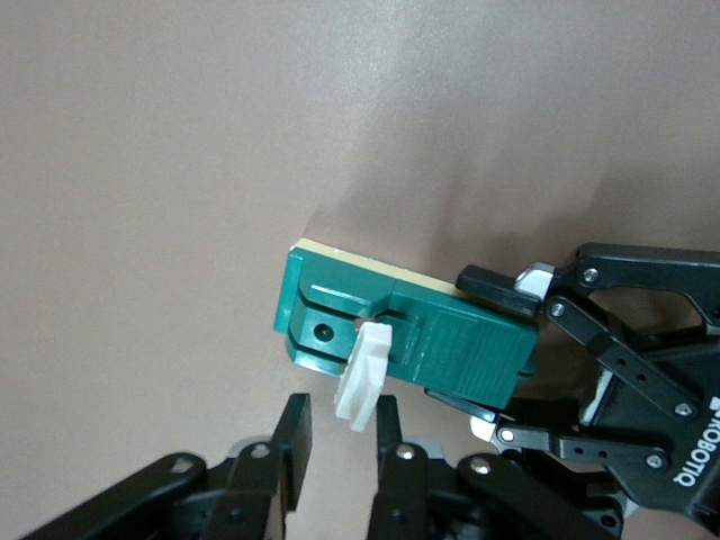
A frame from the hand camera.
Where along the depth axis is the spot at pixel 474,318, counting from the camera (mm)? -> 186mm
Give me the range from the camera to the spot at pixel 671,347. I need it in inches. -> 6.4in
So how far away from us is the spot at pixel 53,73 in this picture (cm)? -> 21.8cm
